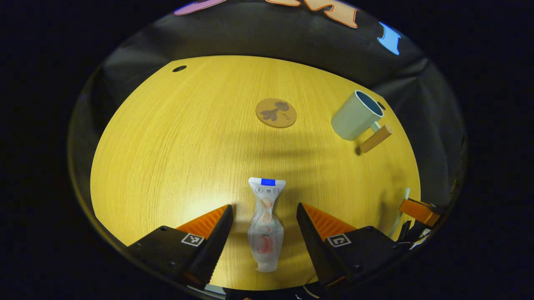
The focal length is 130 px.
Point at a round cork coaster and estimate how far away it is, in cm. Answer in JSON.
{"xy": [275, 111], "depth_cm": 26.7}
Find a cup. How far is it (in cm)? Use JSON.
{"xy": [358, 115], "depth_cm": 19.5}
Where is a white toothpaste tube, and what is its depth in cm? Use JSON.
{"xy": [265, 229], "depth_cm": 14.2}
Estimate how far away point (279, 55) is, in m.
0.392
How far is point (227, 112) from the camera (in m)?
0.247
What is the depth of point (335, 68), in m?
0.422
